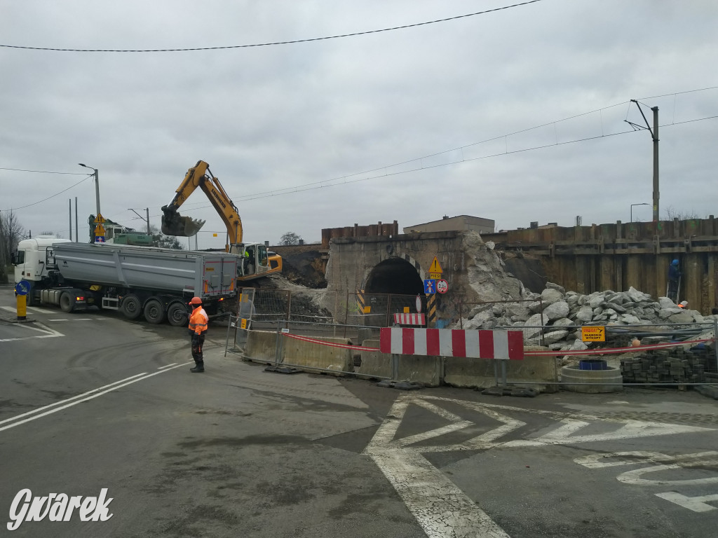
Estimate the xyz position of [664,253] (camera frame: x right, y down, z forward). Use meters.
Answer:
(11.86, -0.61, 20.91)

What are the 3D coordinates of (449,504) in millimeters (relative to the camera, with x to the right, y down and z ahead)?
(773, 2025, 4621)

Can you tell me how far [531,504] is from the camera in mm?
4641

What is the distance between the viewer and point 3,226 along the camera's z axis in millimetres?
63344

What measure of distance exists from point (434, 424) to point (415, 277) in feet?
72.8

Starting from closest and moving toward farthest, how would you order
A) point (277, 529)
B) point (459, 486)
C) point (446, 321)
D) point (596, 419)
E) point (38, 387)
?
point (277, 529), point (459, 486), point (596, 419), point (38, 387), point (446, 321)

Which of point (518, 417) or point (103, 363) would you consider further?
point (103, 363)

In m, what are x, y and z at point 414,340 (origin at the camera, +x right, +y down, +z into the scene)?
(1.12, 1.44, 10.78)

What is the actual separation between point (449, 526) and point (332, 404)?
507cm

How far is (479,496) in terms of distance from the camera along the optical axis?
4.82 m

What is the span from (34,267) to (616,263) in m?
26.1

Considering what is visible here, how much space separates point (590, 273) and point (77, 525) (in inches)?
884

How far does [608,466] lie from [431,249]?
62.2ft

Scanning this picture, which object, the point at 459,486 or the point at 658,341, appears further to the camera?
the point at 658,341

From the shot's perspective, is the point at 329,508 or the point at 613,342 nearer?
the point at 329,508

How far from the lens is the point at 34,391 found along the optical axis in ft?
33.3

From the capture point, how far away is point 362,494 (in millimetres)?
4871

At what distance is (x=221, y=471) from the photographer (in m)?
5.55

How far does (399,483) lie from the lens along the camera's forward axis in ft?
16.9

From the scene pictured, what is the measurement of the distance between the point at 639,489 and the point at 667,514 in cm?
61

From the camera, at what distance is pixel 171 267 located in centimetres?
2098

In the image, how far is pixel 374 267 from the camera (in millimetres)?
26625

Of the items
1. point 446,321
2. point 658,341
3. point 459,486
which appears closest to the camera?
point 459,486
